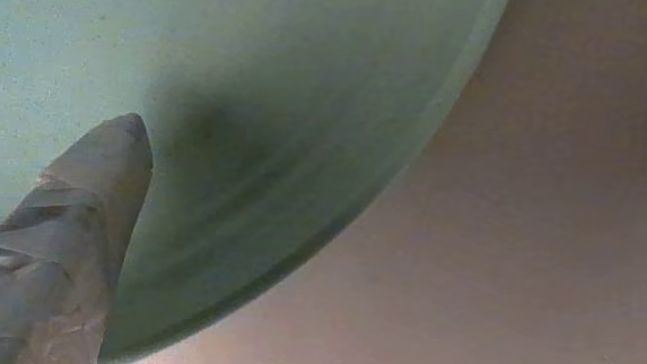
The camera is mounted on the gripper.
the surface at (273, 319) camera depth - 13.6 cm.
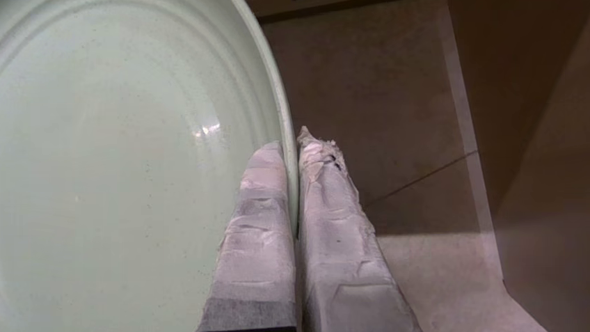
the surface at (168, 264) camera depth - 16.0 cm.
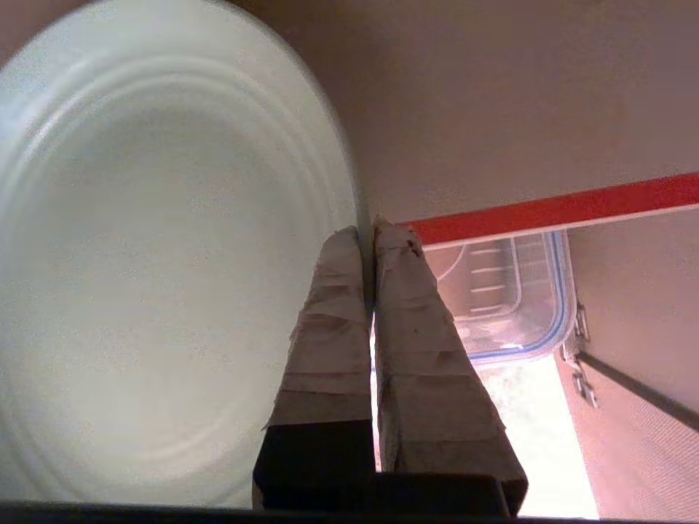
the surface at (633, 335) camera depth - 29.6 cm.
